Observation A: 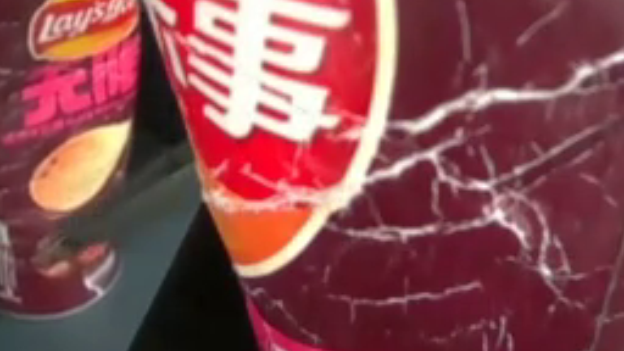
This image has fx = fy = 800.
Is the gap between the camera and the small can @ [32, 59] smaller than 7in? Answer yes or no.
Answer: no
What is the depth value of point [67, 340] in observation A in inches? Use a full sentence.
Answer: The estimated depth of point [67, 340] in observation A from the camera is 14.6in.
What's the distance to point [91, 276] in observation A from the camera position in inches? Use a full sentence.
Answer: By my estimate, point [91, 276] in observation A is 14.7in from the camera.
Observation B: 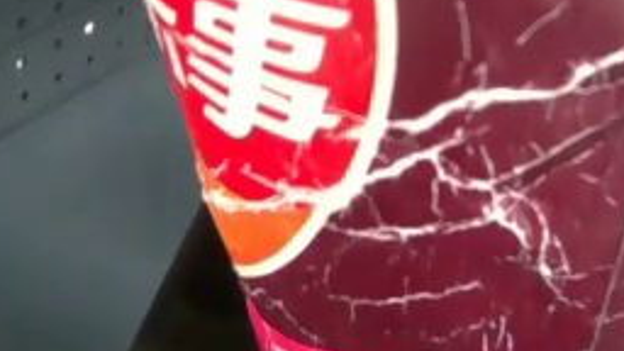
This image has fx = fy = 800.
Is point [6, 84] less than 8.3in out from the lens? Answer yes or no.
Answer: no
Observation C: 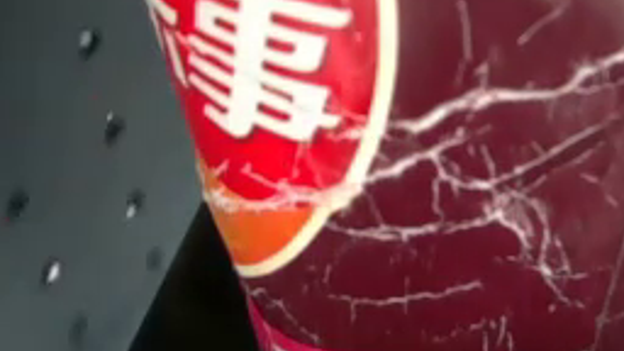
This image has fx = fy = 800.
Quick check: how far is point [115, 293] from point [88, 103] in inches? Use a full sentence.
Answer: A straight line from point [115, 293] to point [88, 103] would be 2.4in long.
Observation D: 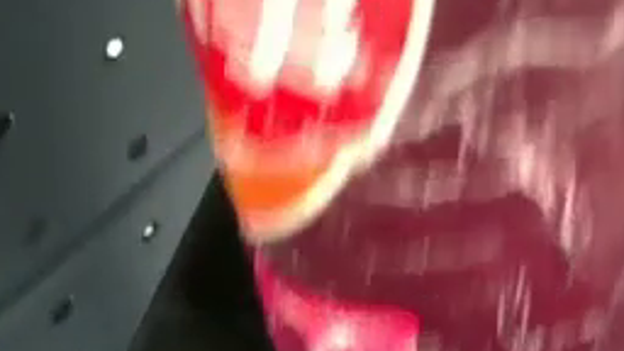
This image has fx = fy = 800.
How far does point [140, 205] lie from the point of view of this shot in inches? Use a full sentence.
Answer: From where the picture was taken, point [140, 205] is about 6.7in away.
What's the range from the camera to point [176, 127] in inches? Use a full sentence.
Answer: Along the camera's viewing axis, point [176, 127] is 6.6in out.
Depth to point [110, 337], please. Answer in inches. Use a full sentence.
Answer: The camera sees point [110, 337] at a depth of 7.2in.
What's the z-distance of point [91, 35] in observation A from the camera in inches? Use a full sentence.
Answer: The depth of point [91, 35] in observation A is 11.3in.
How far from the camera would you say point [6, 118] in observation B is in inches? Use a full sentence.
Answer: From where the picture was taken, point [6, 118] in observation B is about 17.5in away.
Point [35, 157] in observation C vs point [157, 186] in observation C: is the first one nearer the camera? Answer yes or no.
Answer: yes
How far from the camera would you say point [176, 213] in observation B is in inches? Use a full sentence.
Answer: The depth at point [176, 213] in observation B is 17.3in.
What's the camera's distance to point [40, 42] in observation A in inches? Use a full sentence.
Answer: Seen from the camera, point [40, 42] in observation A lies at a depth of 10.8in.
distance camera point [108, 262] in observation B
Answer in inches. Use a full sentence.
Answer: Relative to the camera, point [108, 262] in observation B sits at a depth of 16.0in.
